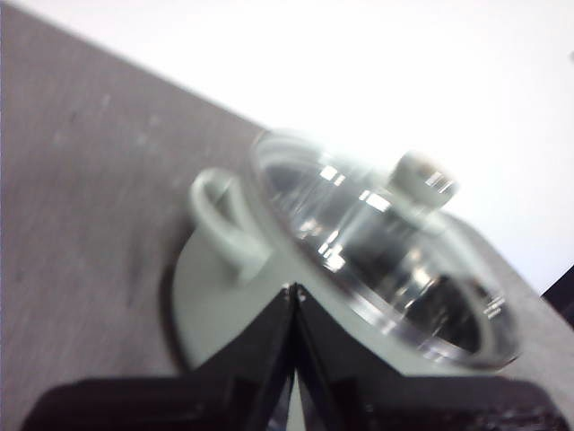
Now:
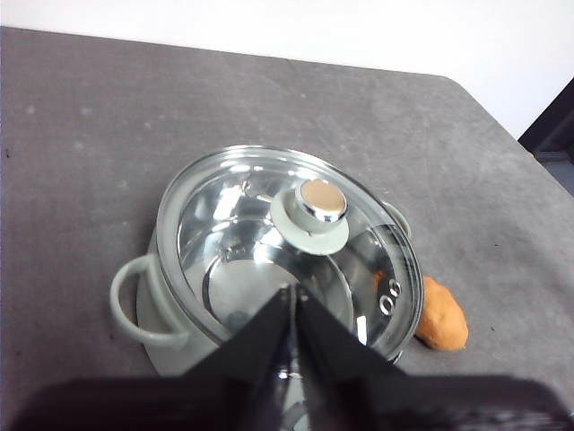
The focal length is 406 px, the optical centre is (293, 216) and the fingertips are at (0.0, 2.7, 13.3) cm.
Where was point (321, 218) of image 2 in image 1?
[430, 184]
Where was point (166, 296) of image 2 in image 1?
[251, 208]
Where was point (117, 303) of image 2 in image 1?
[198, 198]
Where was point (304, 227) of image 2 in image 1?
[411, 192]
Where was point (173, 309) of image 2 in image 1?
[260, 219]
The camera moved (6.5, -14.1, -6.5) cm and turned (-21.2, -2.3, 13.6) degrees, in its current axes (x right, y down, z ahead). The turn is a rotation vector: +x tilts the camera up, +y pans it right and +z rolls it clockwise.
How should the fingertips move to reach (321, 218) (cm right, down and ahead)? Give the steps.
Same point in image 1: (430, 184)
Lens distortion: small
Corrected for the turn = (430, 184) rotated by (21.2, 2.3, -13.6) degrees = (434, -20)
Shift in y = -20 - 218 = -238 px
Pixels from centre = -20 - 216 = -236 px
Depth = (focal length * move down - pixels from centre * move ahead) / shift = (406 * (-14.1) - (-236) * (-6.5)) / (-238) = (-5724.6 - 1534) / (-238) = -7258.6 / (-238) = 30.5 cm
Right of the camera = (x - centre x) * depth / focal length = (321 - 293) * 30.5 / 406 = 2.1 cm
Down from the camera = (y - centre y) * depth / focal length = (218 - 216) * 30.5 / 406 = 0.2 cm
Offset = (right, down, depth) - fingertips = (2.1, 0.2, 30.5) - (0.0, 2.7, 13.3) = (2.1, -2.5, 17.2) cm
Would closing now pinch that exact spot? no
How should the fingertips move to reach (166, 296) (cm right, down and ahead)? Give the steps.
Same point in image 1: (251, 208)
Lens distortion: small
Corrected for the turn = (251, 208) rotated by (21.2, 2.3, -13.6) degrees = (245, 60)
Shift in y = 60 - 296 = -236 px
Pixels from centre = 60 - 216 = -156 px
Depth = (focal length * move down - pixels from centre * move ahead) / shift = (406 * (-14.1) - (-156) * (-6.5)) / (-236) = (-5724.6 - 1014) / (-236) = -6738.6 / (-236) = 28.6 cm
Right of the camera = (x - centre x) * depth / focal length = (166 - 293) * 28.6 / 406 = -8.9 cm
Down from the camera = (y - centre y) * depth / focal length = (296 - 216) * 28.6 / 406 = 5.6 cm
Offset = (right, down, depth) - fingertips = (-8.9, 5.6, 28.6) - (0.0, 2.7, 13.3) = (-8.9, 2.9, 15.3) cm
Would closing now pinch that exact spot? no
